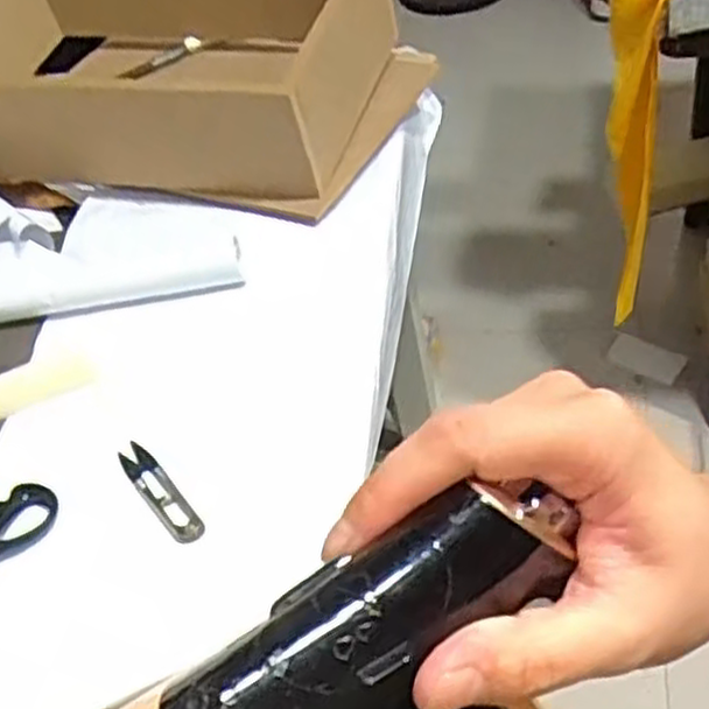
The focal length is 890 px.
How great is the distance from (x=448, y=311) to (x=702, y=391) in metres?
0.469

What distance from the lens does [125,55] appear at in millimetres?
1007

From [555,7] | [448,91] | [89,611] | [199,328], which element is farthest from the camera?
[555,7]

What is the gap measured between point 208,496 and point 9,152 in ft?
1.508

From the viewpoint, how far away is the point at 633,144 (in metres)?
1.042

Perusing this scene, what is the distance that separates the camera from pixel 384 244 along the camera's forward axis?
757 mm

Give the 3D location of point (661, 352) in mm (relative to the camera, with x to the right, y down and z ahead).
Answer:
(534, -3, 1519)

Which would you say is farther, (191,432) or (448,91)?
(448,91)

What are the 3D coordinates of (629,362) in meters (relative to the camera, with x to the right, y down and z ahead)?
(0.478, 0.013, 1.524)

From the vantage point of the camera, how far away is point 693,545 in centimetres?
22.7

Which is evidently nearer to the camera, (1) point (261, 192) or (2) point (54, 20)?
(1) point (261, 192)

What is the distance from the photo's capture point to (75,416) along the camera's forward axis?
654mm

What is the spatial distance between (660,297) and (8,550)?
4.818ft

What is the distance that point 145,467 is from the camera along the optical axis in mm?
609

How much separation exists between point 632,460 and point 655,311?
5.462 ft

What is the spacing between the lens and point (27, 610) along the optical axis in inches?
21.43

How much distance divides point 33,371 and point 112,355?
2.23 inches

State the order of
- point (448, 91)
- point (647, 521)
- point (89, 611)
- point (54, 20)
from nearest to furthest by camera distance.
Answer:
point (647, 521), point (89, 611), point (54, 20), point (448, 91)

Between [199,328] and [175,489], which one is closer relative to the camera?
[175,489]

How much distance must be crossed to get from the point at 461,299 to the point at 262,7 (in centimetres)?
77.5

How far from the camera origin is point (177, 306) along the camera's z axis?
2.356ft

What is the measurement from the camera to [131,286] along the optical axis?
74.6cm

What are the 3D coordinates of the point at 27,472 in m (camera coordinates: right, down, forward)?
(-0.220, 0.081, 0.621)
